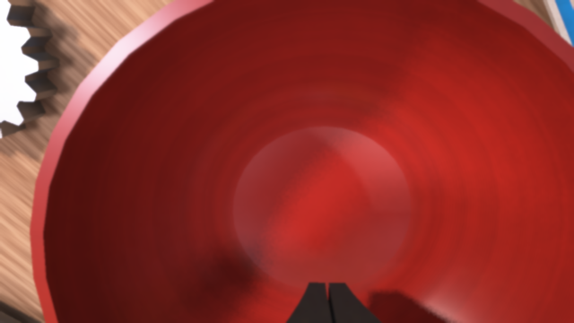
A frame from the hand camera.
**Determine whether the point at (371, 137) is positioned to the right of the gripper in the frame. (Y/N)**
Y

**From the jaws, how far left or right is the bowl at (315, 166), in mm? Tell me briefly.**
3 mm left or so.

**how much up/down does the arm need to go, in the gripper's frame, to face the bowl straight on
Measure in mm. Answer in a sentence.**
I'd say 35 mm up.

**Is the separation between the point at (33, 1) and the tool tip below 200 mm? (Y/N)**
Y

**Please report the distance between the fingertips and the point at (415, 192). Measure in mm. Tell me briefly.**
Close to 43 mm.

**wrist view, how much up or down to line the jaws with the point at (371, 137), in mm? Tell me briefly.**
Looks like 44 mm up.

